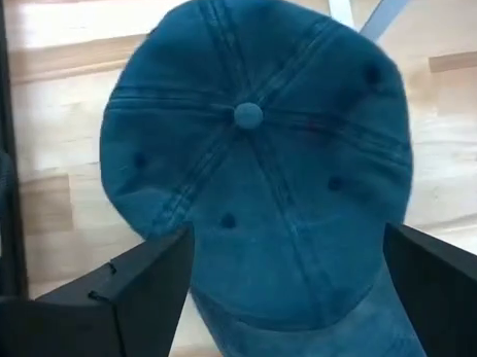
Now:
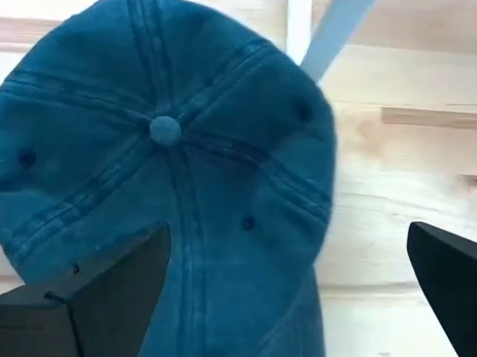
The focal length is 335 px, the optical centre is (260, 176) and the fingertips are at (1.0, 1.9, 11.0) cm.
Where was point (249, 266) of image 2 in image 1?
[346, 220]
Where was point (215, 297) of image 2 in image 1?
[323, 250]
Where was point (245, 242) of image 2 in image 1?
[337, 200]
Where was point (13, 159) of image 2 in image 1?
[131, 164]
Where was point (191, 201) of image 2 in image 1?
[278, 174]
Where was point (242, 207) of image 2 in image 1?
[327, 171]
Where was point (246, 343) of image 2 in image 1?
[365, 279]
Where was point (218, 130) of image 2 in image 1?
[295, 106]
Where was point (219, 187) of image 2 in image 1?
[302, 158]
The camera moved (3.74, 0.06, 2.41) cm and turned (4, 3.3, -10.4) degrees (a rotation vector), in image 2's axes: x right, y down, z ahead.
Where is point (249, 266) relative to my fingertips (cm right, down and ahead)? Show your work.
Match in image 1: (346, 220)
Lens distortion: small
Without the rotation = (346, 220) rotated by (-4, -3.3, 10.4) degrees = (315, 256)
Shift in x = 315 - 249 = 66 px
Pixels from centre = 315 - 260 = 55 px
Depth = (focal length * move right - pixels from centre * move ahead) / shift = (335 * 3.74 - 55 * 2.41) / 66 = (1252.9 - 132.55) / 66 = 1120.35 / 66 = 17.0 cm
Right of the camera = (x - centre x) * depth / focal length = (249 - 260) * 17.0 / 335 = -0.6 cm
Down from the camera = (y - centre y) * depth / focal length = (266 - 176) * 17.0 / 335 = 4.6 cm
From the fingertips = (right, down, depth) - fingertips = (-0.6, 4.6, 17.0) - (1.0, 1.9, 11.0) = (-1.6, 2.7, 6.0) cm
Between the fingers? no
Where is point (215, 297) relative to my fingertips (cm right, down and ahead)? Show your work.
Match in image 1: (323, 250)
Lens distortion: small
Without the rotation = (323, 250) rotated by (-4, -3.3, 10.4) degrees = (288, 283)
Shift in x = 288 - 215 = 73 px
Pixels from centre = 288 - 260 = 28 px
Depth = (focal length * move right - pixels from centre * move ahead) / shift = (335 * 3.74 - 28 * 2.41) / 73 = (1252.9 - 67.48) / 73 = 1185.42 / 73 = 16.2 cm
Right of the camera = (x - centre x) * depth / focal length = (215 - 260) * 16.2 / 335 = -2.2 cm
Down from the camera = (y - centre y) * depth / focal length = (297 - 176) * 16.2 / 335 = 5.9 cm
From the fingertips = (right, down, depth) - fingertips = (-2.2, 5.9, 16.2) - (1.0, 1.9, 11.0) = (-3.2, 4.0, 5.2) cm
Between the fingers? no
